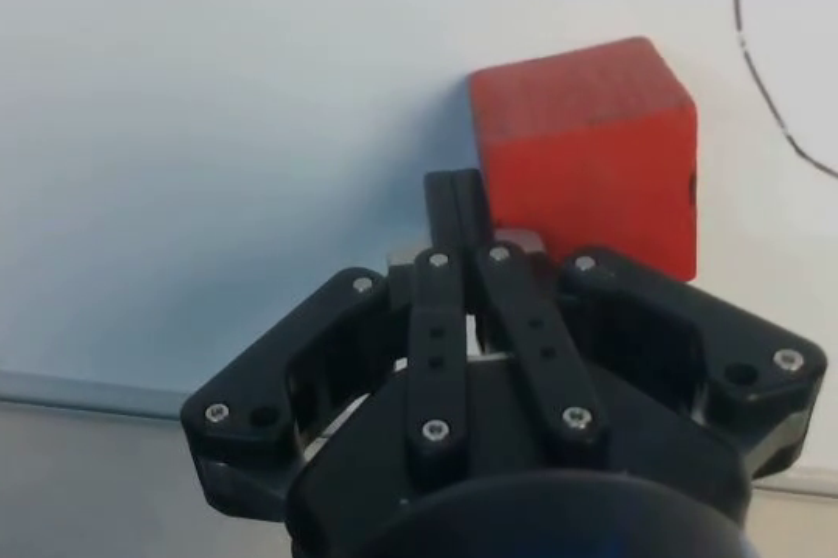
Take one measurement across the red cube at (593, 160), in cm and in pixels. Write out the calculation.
Physical span ≈ 4.8 cm
Endpoints: (481, 160), (695, 160)
Span in pixels = 695 - 481 = 214 px
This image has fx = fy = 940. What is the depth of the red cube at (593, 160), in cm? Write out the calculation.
Depth = focal length × physical span / span in pixels = 940 × 4.8 / 214 = 21.1 cm
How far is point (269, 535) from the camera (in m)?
0.390
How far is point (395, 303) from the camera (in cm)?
19.2
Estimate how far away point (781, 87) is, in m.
0.271
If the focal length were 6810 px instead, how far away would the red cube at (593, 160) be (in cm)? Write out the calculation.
Depth = focal length × physical span / span in pixels = 6810 × 4.8 / 214 = 152.7 cm
